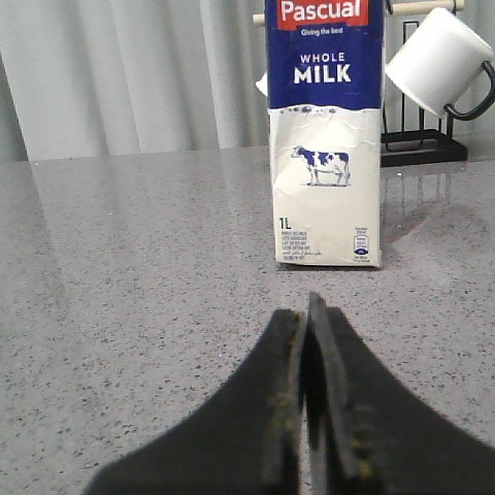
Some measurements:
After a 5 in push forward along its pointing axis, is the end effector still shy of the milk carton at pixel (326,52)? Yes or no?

yes

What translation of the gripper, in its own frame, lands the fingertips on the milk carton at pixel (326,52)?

0.7 in to the right, then 2.5 in up, then 9.0 in forward

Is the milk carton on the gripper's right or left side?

right

